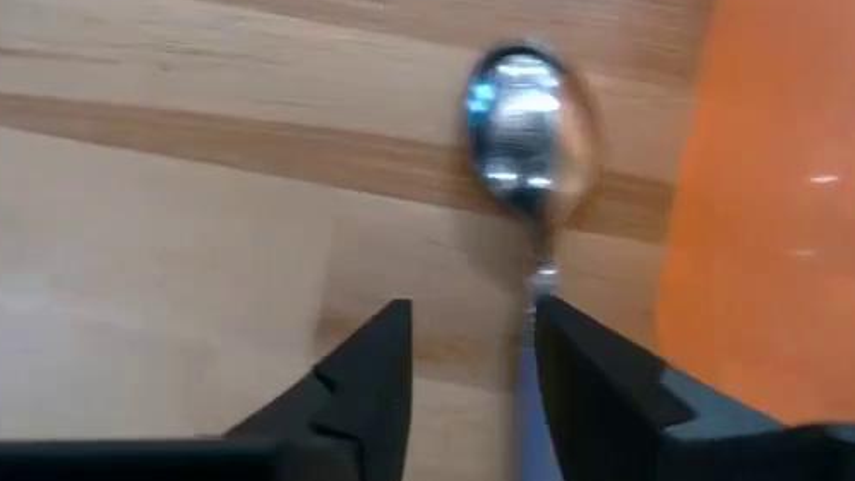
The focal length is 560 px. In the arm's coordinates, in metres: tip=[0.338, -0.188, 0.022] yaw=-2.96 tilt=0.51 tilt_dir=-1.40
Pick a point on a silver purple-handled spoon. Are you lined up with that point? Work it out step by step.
Silver purple-handled spoon: at (526, 134)
Where the gripper would land: (464, 317)
Gap right in the image ≈ 0.016 m
Gap up in the image ≈ 0.046 m
Image right, in the arm's axes = (cos(yaw), sin(yaw)) = (cos(-2.96), sin(-2.96)) = (-0.984, -0.181)
Image up, in the arm's axes = (-sin(yaw), cos(yaw)) = (0.181, -0.984)
Move = gap right × image right + gap up × image up = 0.016 × (-0.984, -0.181) + 0.046 × (0.181, -0.984) = (-0.007, -0.048) m
Target = tip + move = (0.338, -0.188) + (-0.007, -0.048) = (0.331, -0.236) m
Length of the move = √((-0.007)² + (-0.048)²) = 0.049 m
Lined up (within 0.02 m)? 0.049 ≥ 0.02, so no
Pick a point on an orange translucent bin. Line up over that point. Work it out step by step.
Orange translucent bin: at (833, 175)
Where the gripper would land: (464, 317)
Gap right in the image ≈ 0.101 m
Gap up in the image ≈ 0.038 m
Image right, in the arm's axes = (cos(yaw), sin(yaw)) = (cos(-2.96), sin(-2.96)) = (-0.984, -0.181)
Image up, in the arm's axes = (-sin(yaw), cos(yaw)) = (0.181, -0.984)
Move = gap right × image right + gap up × image up = 0.101 × (-0.984, -0.181) + 0.038 × (0.181, -0.984) = (-0.093, -0.056) m
Target = tip + move = (0.338, -0.188) + (-0.093, -0.056) = (0.245, -0.244) m
Length of the move = √((-0.093)² + (-0.056)²) = 0.109 m
Lined up before moving (within 0.02 m)? 0.109 ≥ 0.02, so no
